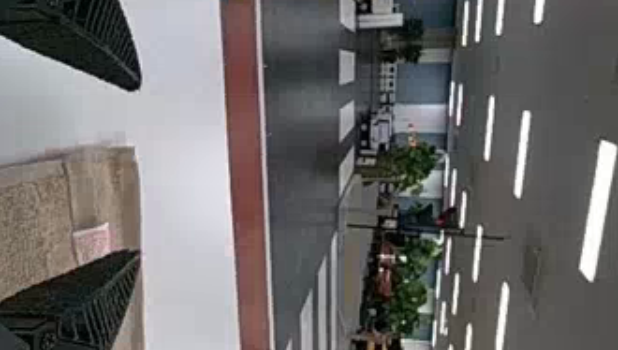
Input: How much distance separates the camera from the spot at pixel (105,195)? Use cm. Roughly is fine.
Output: 25 cm
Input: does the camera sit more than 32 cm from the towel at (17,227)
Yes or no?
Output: no
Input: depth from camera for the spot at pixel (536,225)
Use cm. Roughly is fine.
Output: 513 cm
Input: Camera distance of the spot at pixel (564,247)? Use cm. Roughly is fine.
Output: 426 cm
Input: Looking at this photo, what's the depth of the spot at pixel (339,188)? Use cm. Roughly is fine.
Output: 687 cm
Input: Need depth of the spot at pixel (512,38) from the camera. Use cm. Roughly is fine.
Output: 667 cm
